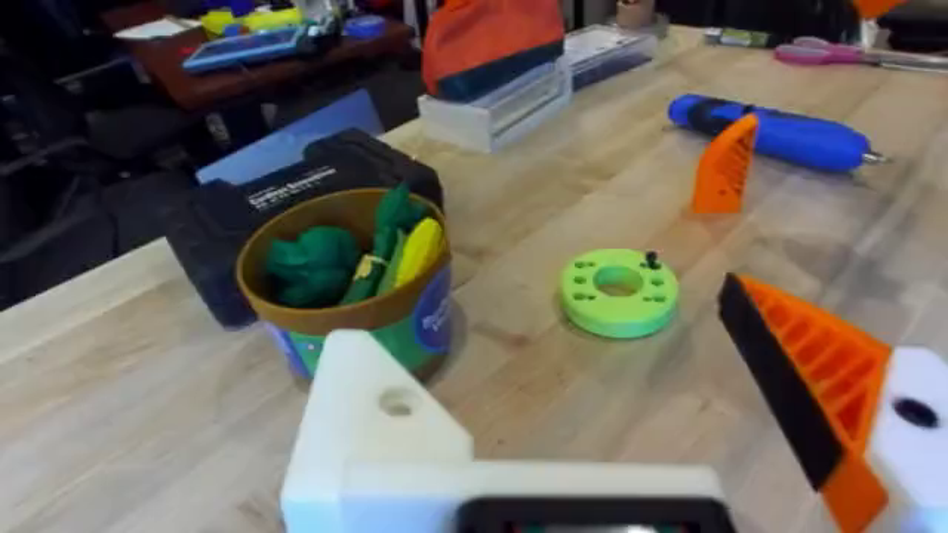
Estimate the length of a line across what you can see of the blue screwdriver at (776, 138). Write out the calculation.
Real size ≈ 4.5 cm
Endpoints: (773, 156), (782, 111)
Size in pixels = √((782 − 773)² + (156 − 111)²) = 46 px
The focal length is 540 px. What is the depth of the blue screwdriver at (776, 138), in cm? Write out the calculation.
Distance = focal length × real size / size in pixels = 540 × 4.5 / 46 = 52.8 cm
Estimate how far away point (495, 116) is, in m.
0.636
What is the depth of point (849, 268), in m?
0.420
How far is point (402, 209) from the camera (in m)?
0.352
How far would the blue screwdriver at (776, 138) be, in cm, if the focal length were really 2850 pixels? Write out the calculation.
Distance = focal length × real size / size in pixels = 2850 × 4.5 / 46 = 278.8 cm
